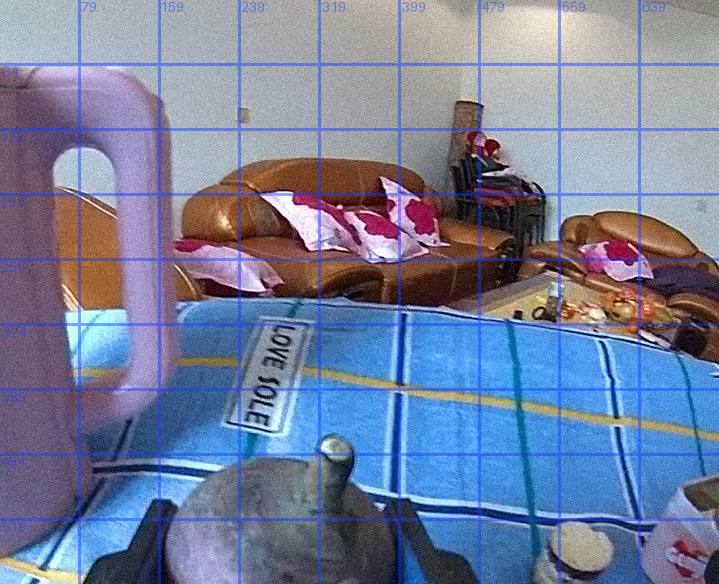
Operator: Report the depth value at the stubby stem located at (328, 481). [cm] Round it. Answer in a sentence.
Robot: Relative to the camera, the stubby stem located at (328, 481) sits at a depth of 8 cm.
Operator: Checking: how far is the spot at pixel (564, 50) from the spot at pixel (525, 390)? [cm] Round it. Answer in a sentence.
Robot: Taking depth into account, the spot at pixel (564, 50) and the spot at pixel (525, 390) are 449 cm apart.
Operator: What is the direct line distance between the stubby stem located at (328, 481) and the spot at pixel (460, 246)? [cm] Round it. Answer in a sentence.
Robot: The stubby stem located at (328, 481) and the spot at pixel (460, 246) are 314 cm apart.
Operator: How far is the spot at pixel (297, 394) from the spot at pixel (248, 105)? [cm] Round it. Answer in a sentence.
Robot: distance from the spot at pixel (297, 394) to the spot at pixel (248, 105) is roughly 261 cm
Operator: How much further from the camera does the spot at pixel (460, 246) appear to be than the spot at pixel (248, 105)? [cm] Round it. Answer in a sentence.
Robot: In this image, the spot at pixel (460, 246) is behind the spot at pixel (248, 105) by roughly 56 cm.
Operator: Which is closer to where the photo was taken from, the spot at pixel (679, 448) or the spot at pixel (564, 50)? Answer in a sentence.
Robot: Out of the spot at pixel (679, 448) and the spot at pixel (564, 50), closest to the camera is the spot at pixel (679, 448).
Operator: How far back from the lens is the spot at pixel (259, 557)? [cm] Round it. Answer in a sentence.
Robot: The spot at pixel (259, 557) has a depth from the camera of 8 cm.
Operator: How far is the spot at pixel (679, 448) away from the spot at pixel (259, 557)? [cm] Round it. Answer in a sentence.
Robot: Taking depth into account, the spot at pixel (679, 448) and the spot at pixel (259, 557) are 33 cm apart.
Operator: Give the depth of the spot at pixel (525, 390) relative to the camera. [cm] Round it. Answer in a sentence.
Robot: The distance between the lens and the spot at pixel (525, 390) is 31 cm.
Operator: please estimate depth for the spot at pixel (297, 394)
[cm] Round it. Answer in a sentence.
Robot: The spot at pixel (297, 394) appears at a camera distance of 28 cm.
